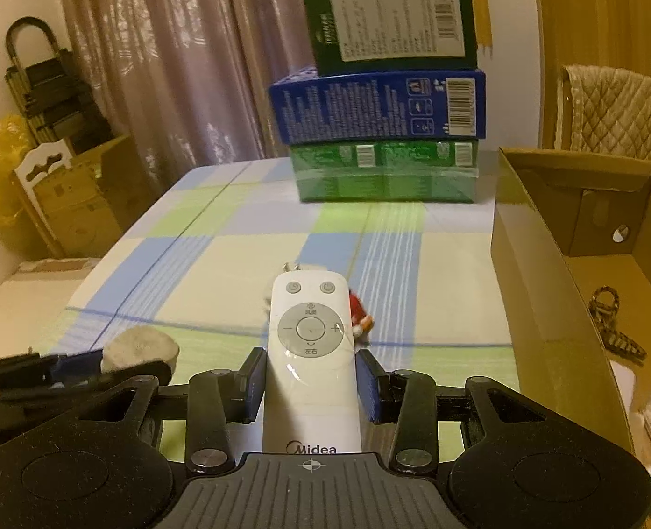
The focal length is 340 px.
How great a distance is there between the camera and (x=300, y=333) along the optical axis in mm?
151

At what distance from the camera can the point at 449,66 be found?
13.93 inches

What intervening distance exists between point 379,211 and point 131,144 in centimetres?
107.6

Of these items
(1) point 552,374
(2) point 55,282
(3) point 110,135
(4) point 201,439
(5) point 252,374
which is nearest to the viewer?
(4) point 201,439

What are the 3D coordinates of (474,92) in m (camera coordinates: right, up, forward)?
(0.183, 0.209, 0.361)

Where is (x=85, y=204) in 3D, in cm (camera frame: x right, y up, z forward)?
(-84.3, 21.8, 101.1)

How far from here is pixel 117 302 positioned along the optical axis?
41.4cm

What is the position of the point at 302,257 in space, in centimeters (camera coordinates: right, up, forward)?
(-2.8, 0.9, 42.7)

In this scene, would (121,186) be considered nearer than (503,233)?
No

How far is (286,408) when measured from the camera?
0.13 m

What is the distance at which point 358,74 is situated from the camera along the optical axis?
1.265 ft

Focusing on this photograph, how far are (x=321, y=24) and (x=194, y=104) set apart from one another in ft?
4.44

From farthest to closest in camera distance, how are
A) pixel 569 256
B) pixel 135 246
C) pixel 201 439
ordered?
pixel 135 246, pixel 569 256, pixel 201 439

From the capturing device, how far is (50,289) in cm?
100.4

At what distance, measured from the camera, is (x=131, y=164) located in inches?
44.00

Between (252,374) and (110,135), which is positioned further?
(110,135)

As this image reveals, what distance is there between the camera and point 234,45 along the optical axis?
1242 millimetres

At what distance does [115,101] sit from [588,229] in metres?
2.04

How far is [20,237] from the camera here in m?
1.14

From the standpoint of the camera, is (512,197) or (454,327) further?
(454,327)

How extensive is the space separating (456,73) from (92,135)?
1919 mm

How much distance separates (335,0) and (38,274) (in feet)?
4.90

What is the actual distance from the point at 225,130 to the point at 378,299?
1.46m
